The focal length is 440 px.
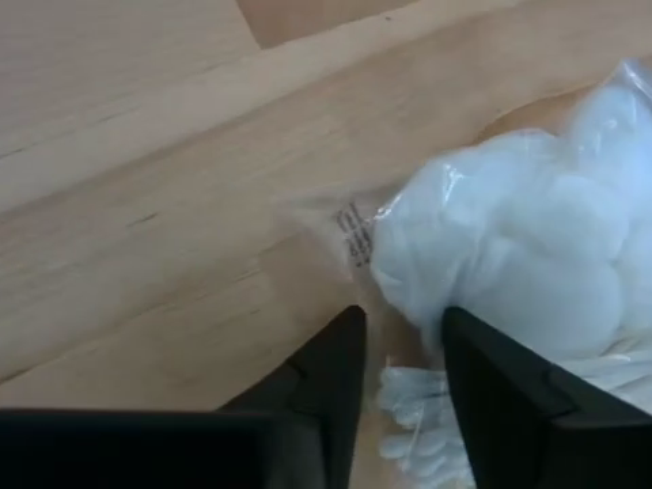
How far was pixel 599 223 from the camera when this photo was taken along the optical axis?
0.370ft

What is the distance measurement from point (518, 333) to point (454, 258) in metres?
0.026

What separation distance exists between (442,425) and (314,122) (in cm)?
8.2

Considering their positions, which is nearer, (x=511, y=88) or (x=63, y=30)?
(x=63, y=30)

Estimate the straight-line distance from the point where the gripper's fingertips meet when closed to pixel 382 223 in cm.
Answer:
2.6

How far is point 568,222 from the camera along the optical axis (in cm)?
11.0

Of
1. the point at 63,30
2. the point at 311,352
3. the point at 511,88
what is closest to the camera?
the point at 311,352

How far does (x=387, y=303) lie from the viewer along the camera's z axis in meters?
0.108

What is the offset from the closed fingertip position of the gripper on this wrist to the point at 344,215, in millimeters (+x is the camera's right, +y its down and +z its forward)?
(-14, -28, 3)

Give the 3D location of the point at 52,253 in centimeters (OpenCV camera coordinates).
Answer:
(-5.6, 0.2, 9.4)

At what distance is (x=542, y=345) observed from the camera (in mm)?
108

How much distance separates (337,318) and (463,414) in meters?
0.033

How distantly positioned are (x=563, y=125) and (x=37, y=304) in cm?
14.6

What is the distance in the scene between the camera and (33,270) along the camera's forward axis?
0.304ft

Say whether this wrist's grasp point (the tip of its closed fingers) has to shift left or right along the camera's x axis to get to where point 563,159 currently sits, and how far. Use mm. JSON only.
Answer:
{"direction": "right", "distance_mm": 46}

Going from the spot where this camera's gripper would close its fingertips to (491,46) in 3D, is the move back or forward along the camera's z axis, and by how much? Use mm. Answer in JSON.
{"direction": "forward", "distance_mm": 23}

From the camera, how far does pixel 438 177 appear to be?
0.108 m

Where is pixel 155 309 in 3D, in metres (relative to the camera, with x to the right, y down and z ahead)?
(-0.036, 0.014, 0.097)

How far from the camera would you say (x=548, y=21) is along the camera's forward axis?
14.0 centimetres

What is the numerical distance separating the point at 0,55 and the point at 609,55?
17.5 centimetres

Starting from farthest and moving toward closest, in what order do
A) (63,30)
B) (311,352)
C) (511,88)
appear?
(511,88), (63,30), (311,352)

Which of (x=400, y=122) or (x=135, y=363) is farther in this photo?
(x=400, y=122)

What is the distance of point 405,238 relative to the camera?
0.105 metres

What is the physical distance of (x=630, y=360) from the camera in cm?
11.3

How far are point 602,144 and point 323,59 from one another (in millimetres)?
85

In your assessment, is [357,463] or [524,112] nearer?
[357,463]

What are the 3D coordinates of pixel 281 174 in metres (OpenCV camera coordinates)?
(-0.010, -0.017, 0.109)
